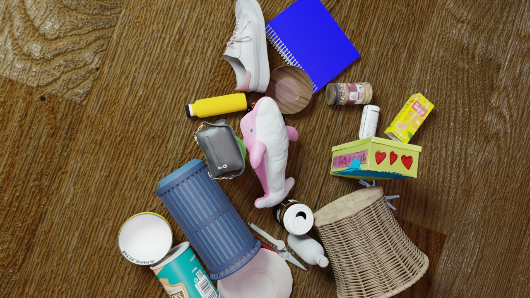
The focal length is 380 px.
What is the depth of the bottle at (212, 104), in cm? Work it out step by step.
Opposite edges: (186, 111), (246, 100)
Actual span ≈ 14.7 cm
Apparent span = √((246 - 186)² + (111 - 100)²) = 61 px
Distance = focal length · actual span / apparent span = 380 · 14.7 / 61 = 91.6 cm
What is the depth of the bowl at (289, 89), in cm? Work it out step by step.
Opposite edges: (289, 65), (289, 114)
Actual span ≈ 12.3 cm
Apparent span = 114 - 65 = 49 px
Distance = focal length · actual span / apparent span = 380 · 12.3 / 49 = 95.4 cm
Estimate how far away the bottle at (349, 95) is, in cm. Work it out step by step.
Opposite edges: (325, 93), (372, 92)
Actual span ≈ 12.1 cm
Apparent span = √((372 - 325)² + (93 - 92)²) = 47 px
Distance = focal length · actual span / apparent span = 380 · 12.1 / 47 = 97.8 cm
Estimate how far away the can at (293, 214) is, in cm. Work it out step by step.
Opposite edges: (279, 203), (309, 231)
Actual span ≈ 9.7 cm
Apparent span = √((309 - 279)² + (231 - 203)²) = 41 px
Distance = focal length · actual span / apparent span = 380 · 9.7 / 41 = 89.9 cm
